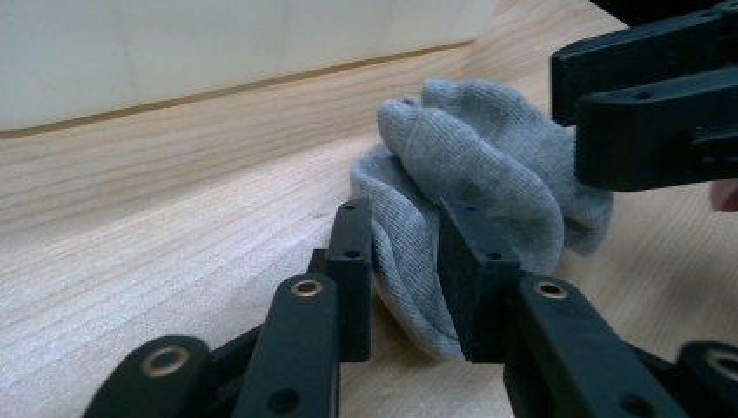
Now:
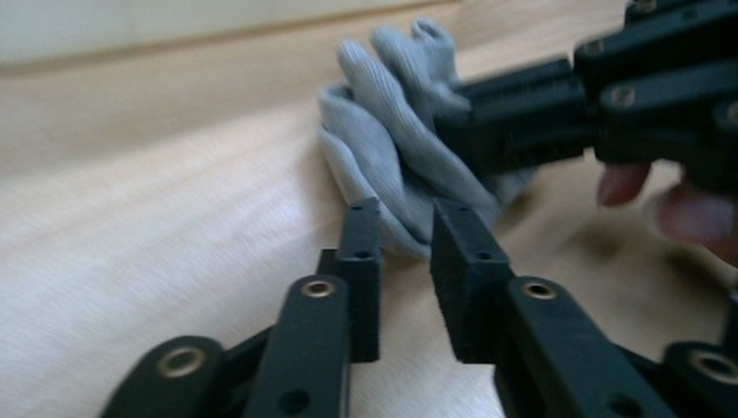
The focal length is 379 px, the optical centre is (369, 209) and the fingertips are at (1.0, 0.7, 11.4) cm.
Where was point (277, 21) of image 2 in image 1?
[284, 75]
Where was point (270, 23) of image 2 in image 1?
[276, 76]
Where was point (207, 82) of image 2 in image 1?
[210, 137]
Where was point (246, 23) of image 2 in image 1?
[252, 75]
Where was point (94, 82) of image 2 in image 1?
[94, 140]
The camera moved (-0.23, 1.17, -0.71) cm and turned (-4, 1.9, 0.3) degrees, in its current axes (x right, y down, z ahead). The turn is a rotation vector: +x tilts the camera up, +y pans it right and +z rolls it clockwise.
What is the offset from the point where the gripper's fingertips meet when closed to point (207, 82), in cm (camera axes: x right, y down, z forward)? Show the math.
Same point in image 1: (210, 137)
Lens distortion: small
Without the rotation = (210, 137) rotated by (4, -1.9, -0.3) degrees = (192, 109)
Disparity in y = 109 - 82 = 27 px
Pixels from centre = 109 - 209 = -100 px
Depth = (focal length * move down - pixels from centre * move ahead) / disparity = (379 * 1.17 - (-100) * (-0.71)) / 27 = (443.43 - 71) / 27 = 372.43 / 27 = 13.8 cm
Right of the camera = (x - centre x) * depth / focal length = (207 - 369) * 13.8 / 379 = -5.9 cm
Down from the camera = (y - centre y) * depth / focal length = (82 - 209) * 13.8 / 379 = -4.6 cm
From the fingertips = (right, down, depth) - fingertips = (-5.9, -4.6, 13.8) - (1.0, 0.7, 11.4) = (-6.9, -5.3, 2.4) cm
Between the fingers? no
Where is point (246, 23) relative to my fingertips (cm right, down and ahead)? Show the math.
Same point in image 1: (252, 75)
Lens distortion: small
Without the rotation = (252, 75) rotated by (4, -1.9, -0.3) degrees = (234, 43)
Disparity in y = 43 - 23 = 20 px
Pixels from centre = 43 - 209 = -166 px
Depth = (focal length * move down - pixels from centre * move ahead) / disparity = (379 * 1.17 - (-166) * (-0.71)) / 20 = (443.43 - 117.86) / 20 = 325.57 / 20 = 16.3 cm
Right of the camera = (x - centre x) * depth / focal length = (246 - 369) * 16.3 / 379 = -5.3 cm
Down from the camera = (y - centre y) * depth / focal length = (23 - 209) * 16.3 / 379 = -8.0 cm
From the fingertips = (right, down, depth) - fingertips = (-5.3, -8.0, 16.3) - (1.0, 0.7, 11.4) = (-6.3, -8.7, 4.9) cm
Between the fingers? no
